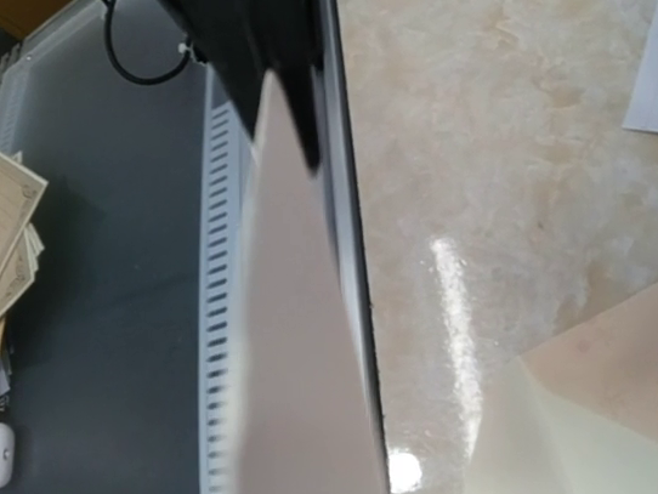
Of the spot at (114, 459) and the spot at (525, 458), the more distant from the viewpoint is the spot at (114, 459).
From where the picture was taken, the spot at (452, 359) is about 0.326 m away.
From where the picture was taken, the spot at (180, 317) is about 0.447 m away.
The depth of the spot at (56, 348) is 0.520 m.
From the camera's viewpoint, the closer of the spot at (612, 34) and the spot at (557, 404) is the spot at (557, 404).
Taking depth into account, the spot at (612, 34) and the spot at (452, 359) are 0.214 m apart.
